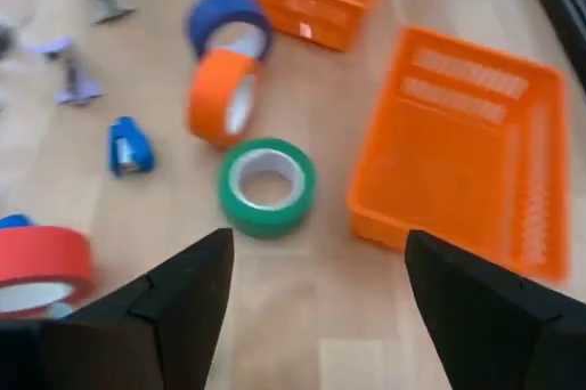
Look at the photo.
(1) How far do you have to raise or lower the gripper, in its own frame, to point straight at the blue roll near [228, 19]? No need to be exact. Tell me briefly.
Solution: Go 7 centimetres up.
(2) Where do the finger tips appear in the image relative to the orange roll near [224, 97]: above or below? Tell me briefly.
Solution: The finger tips appear below the orange roll near [224, 97] in the image.
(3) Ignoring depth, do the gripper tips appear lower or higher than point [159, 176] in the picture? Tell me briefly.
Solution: The gripper tips are lower in the picture.
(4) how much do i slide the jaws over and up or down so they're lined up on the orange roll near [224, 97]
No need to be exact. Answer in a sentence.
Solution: Before approaching the orange roll near [224, 97], the arm must first move 5 centimetres left and 3 centimetres up.
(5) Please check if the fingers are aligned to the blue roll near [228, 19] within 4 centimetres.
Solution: No.
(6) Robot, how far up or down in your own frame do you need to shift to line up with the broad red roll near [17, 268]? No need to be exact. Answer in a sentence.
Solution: In the end effector's frame, the broad red roll near [17, 268]'s up/down displacement from the approach line is 4 centimetres down.
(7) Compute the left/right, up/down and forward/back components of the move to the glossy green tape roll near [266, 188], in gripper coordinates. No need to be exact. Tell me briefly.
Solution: Move 3 centimetres left, 4 centimetres down and 14 centimetres forward.
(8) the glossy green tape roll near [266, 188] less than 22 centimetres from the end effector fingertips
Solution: Yes.
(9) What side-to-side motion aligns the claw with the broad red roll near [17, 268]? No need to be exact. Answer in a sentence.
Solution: Laterally, the broad red roll near [17, 268] lies away from the gripper tips by 13 centimetres left.
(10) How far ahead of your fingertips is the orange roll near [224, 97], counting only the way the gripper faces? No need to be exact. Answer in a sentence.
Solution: Moving straight along its axis, the tool tip reaches the level of the orange roll near [224, 97] after 13 centimetres.
